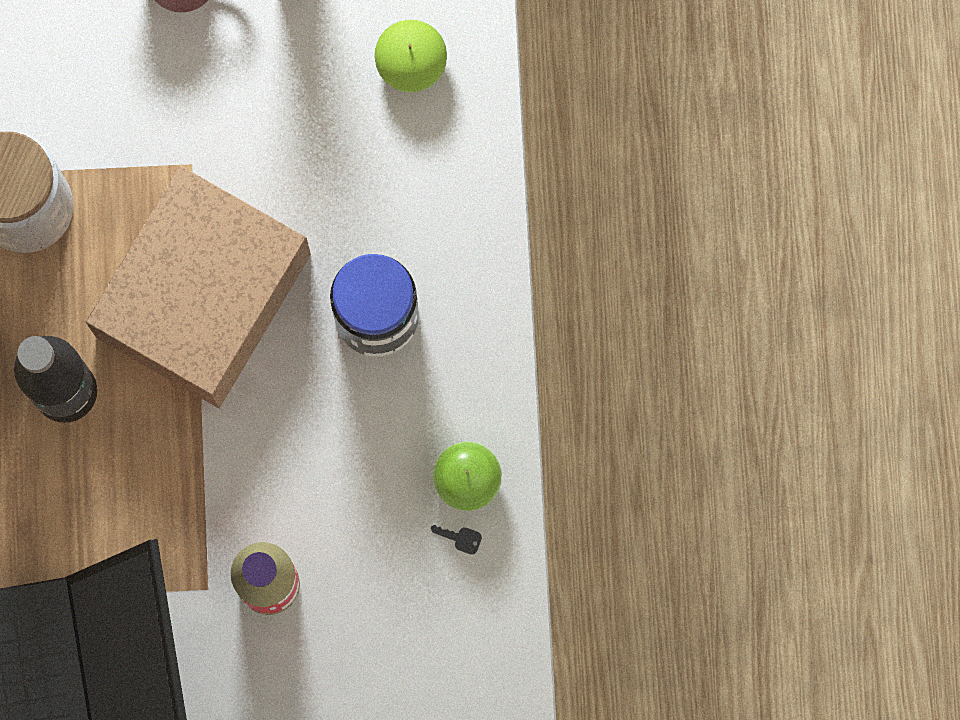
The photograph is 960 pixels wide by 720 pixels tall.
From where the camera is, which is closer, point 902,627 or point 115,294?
point 115,294

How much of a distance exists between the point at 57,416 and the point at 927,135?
141.2 cm

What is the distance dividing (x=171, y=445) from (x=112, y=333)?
0.450 ft

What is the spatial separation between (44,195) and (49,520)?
12.38 inches

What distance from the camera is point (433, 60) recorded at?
10.967 ft

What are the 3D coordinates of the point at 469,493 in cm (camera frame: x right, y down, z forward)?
(-1.0, 12.2, 328.3)

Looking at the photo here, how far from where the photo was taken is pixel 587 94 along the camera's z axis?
14.201 ft

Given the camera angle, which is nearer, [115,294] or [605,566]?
[115,294]

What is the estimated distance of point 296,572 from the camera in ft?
10.749

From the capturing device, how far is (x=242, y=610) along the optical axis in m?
3.321

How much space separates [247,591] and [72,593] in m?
0.194

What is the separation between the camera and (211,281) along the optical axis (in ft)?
10.742

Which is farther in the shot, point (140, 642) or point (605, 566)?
point (605, 566)

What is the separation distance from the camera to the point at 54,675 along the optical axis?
10.825ft

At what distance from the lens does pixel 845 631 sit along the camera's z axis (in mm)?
4231

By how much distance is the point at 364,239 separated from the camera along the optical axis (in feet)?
11.067

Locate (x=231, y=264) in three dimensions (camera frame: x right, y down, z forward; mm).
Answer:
(-227, -87, 3277)
